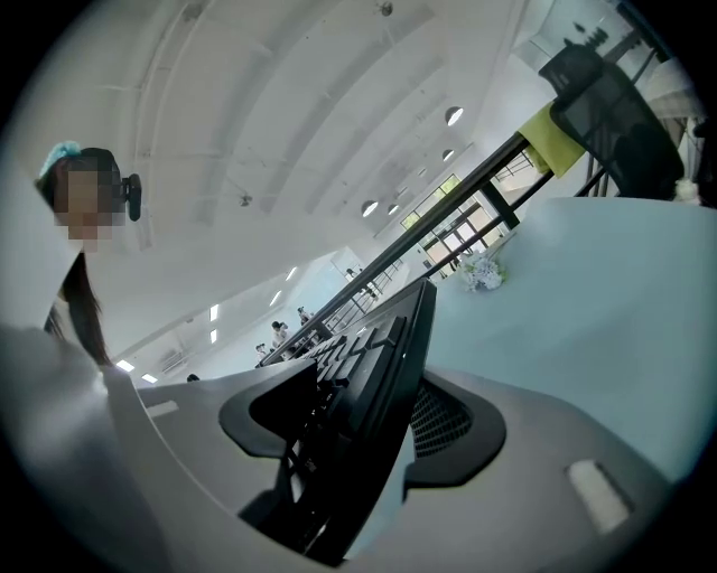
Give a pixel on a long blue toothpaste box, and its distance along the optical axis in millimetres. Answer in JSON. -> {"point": null, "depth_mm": null}
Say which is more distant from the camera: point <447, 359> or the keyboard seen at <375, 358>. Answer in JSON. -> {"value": "point <447, 359>"}
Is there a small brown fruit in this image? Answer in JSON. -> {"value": false}
